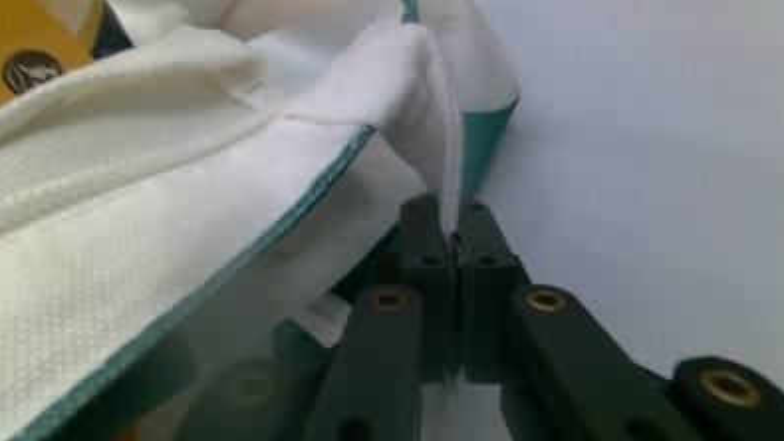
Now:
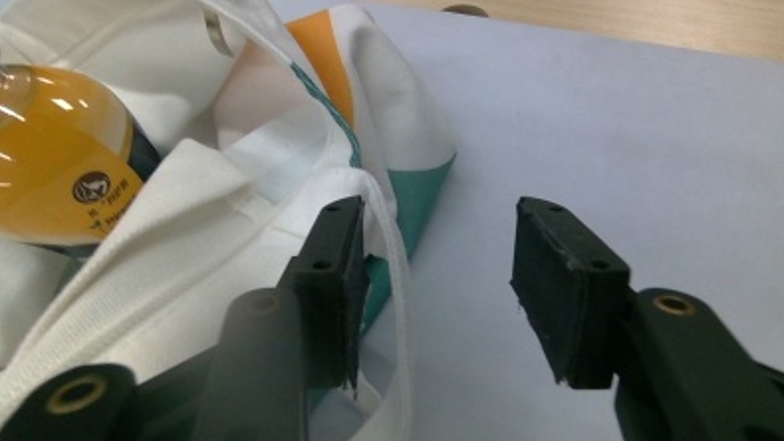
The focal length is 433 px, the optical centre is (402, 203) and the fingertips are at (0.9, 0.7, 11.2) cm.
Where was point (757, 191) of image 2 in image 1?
out of view
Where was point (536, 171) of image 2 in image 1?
[616, 124]
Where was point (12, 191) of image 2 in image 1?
out of view
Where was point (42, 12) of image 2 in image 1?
out of view
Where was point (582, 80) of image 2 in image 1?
[669, 22]
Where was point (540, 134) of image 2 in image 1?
[619, 82]
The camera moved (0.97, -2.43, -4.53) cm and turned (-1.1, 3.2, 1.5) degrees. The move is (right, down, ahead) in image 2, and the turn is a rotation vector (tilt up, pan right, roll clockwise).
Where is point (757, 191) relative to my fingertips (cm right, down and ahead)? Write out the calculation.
In image 1: out of view, so can't triangulate
Depth by eye ~ 22.1 cm
Right of the camera ~ 18.3 cm
Down from the camera ~ -0.6 cm
From the fingertips = (right, down, depth) - fingertips = (18.3, -0.6, 22.1) - (0.9, 0.7, 11.2) = (17.4, -1.3, 10.9) cm
Between the fingers? no
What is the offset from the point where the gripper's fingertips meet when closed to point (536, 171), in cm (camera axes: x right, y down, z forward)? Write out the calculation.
In image 1: (616, 124)
Lens distortion: small
Without the rotation = (616, 124) rotated by (1.1, -3.2, -1.5) degrees = (585, 112)
Disparity in y = 112 - 171 = -59 px
Pixels from centre = 112 - 203 = -91 px
Depth = (focal length * move down - pixels from centre * move ahead) / disparity = (433 * (-2.43) - (-91) * (-4.53)) / (-59) = (-1052.19 - 412.23) / (-59) = -1464.42 / (-59) = 24.8 cm
Right of the camera = (x - centre x) * depth / focal length = (536 - 402) * 24.8 / 433 = 7.7 cm
Down from the camera = (y - centre y) * depth / focal length = (171 - 203) * 24.8 / 433 = -1.8 cm
From the fingertips = (right, down, depth) - fingertips = (7.7, -1.8, 24.8) - (0.9, 0.7, 11.2) = (6.8, -2.5, 13.6) cm
Between the fingers? no
